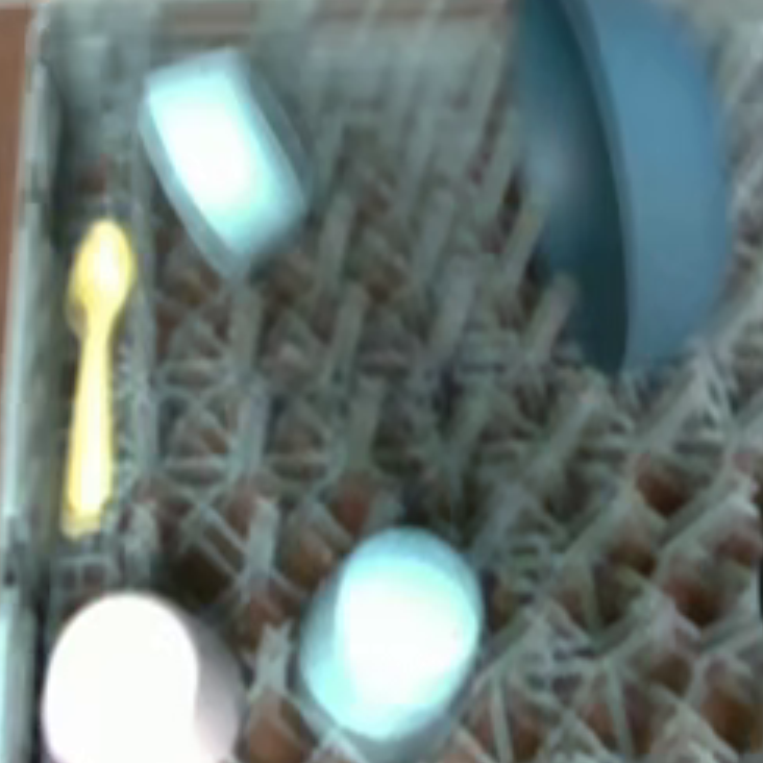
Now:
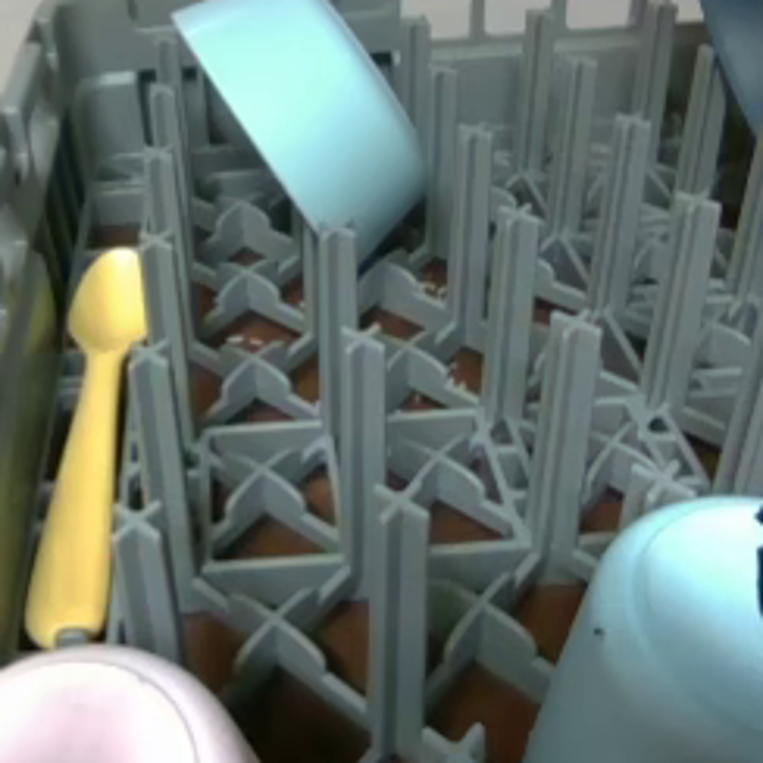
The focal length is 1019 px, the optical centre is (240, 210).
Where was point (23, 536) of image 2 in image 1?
[60, 444]
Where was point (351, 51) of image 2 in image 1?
[268, 141]
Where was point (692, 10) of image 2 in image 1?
hidden
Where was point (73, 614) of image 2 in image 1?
[94, 496]
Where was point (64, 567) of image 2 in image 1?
[86, 468]
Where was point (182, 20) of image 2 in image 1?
[154, 95]
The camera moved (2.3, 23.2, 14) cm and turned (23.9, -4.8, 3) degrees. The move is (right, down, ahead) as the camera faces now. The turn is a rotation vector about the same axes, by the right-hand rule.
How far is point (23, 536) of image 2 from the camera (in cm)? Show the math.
Match in image 1: (60, 444)
Lens distortion: small
Without the rotation = (60, 444) rotated by (-23.9, 4.8, -3) degrees = (147, 976)
Parallax in y = 976 - 536 = 440 px
Pixels from centre = 976 - 210 = 766 px
Depth = (focal length * move down - pixels from centre * move ahead) / parallax = (1019 * 23.2 - 766 * 14) / 440 = (23640.8 - 10724) / 440 = 12916.8 / 440 = 29.4 cm
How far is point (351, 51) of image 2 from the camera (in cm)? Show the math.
Match in image 1: (268, 141)
Lens distortion: small
Without the rotation = (268, 141) rotated by (-23.9, 4.8, -3) degrees = (367, 578)
Parallax in y = 578 - 51 = 527 px
Pixels from centre = 578 - 210 = 368 px
Depth = (focal length * move down - pixels from centre * move ahead) / parallax = (1019 * 23.2 - 368 * 14) / 527 = (23640.8 - 5152) / 527 = 18488.8 / 527 = 35.1 cm
